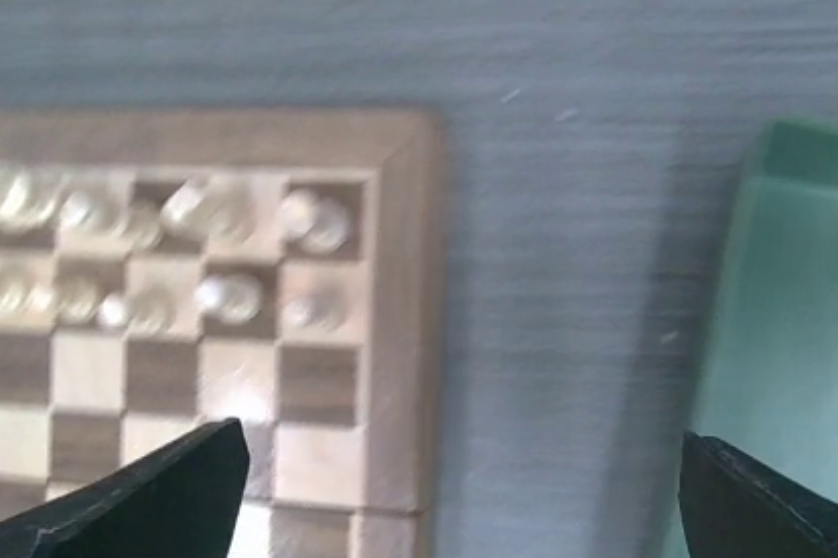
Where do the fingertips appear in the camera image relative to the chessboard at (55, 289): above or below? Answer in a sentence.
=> The fingertips appear below the chessboard at (55, 289) in the camera image.
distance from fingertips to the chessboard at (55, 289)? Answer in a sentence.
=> The chessboard is 21.6 cm away.
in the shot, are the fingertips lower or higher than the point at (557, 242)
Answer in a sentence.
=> The fingertips are lower in the shot.
